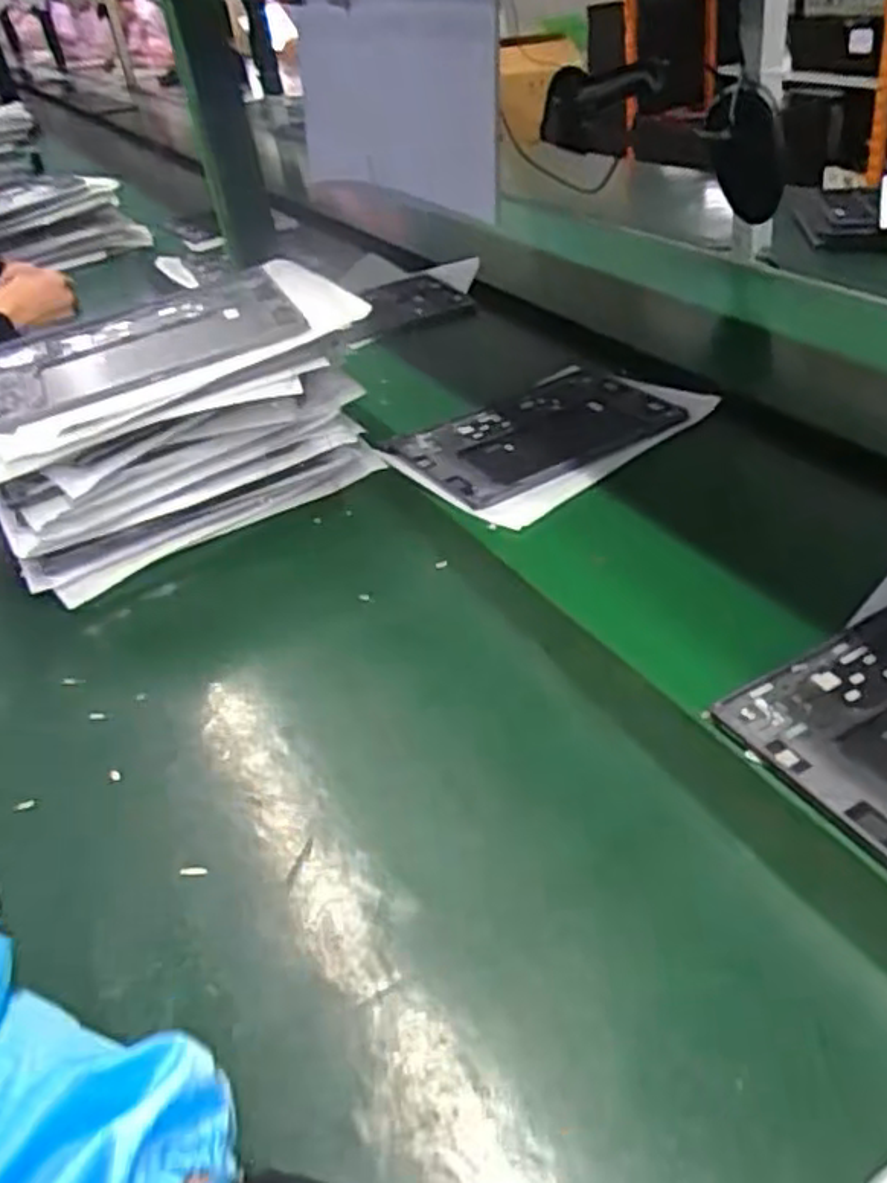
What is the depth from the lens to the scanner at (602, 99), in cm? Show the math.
Edges: (546, 91), (659, 91)
True size across the view ≈ 14.9 cm
Apparent size = 659 - 546 = 113 px
Focal length ≈ 920 px
Depth = focal length · true size / apparent size = 920 · 14.9 / 113 = 121.3 cm
